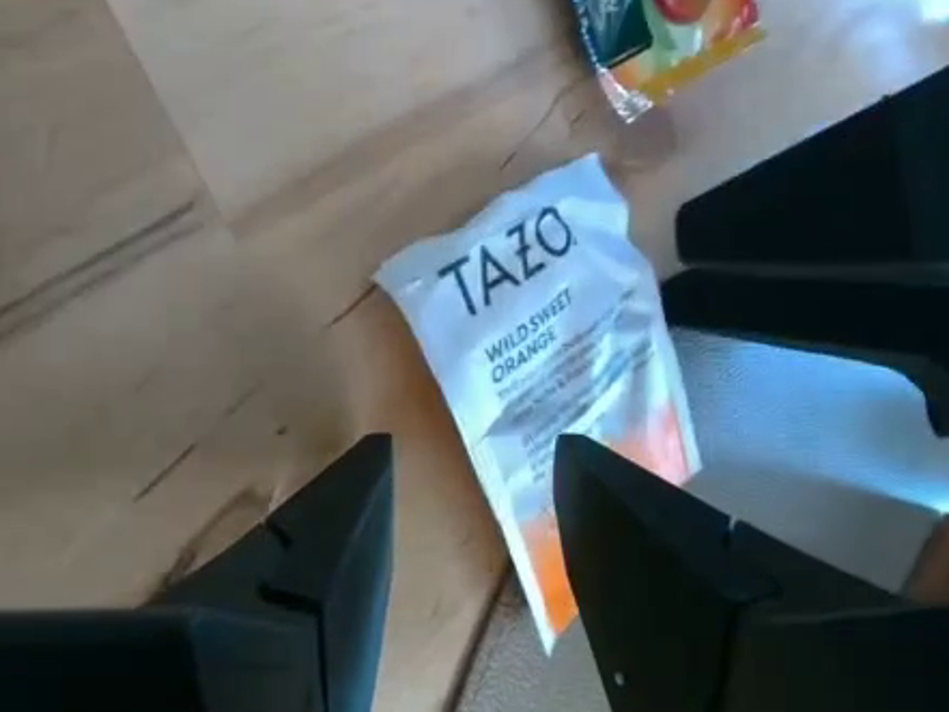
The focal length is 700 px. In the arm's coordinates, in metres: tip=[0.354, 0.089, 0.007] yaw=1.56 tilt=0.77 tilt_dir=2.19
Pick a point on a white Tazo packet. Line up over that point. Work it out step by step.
White Tazo packet: at (523, 293)
Going straight down, the gripper lands at: (416, 450)
Gap right in the picture ≈ 0.019 m
Gap up in the picture ≈ 0.029 m
Picture right, in the arm's axes = (cos(yaw), sin(yaw)) = (cos(1.56), sin(1.56)) = (0.011, 1.000)
Picture up, in the arm's axes = (-sin(yaw), cos(yaw)) = (-1.000, 0.011)
Move = gap right × picture right + gap up × picture up = 0.019 × (0.011, 1.000) + 0.029 × (-1.000, 0.011) = (-0.029, 0.019) m
Goal = tip + move = (0.354, 0.089) + (-0.029, 0.019) = (0.325, 0.108) m
Length of the move = √((-0.029)² + 0.019²) = 0.035 m
Lined up before moving (within 0.02 m)? 0.035 ≥ 0.02, so no
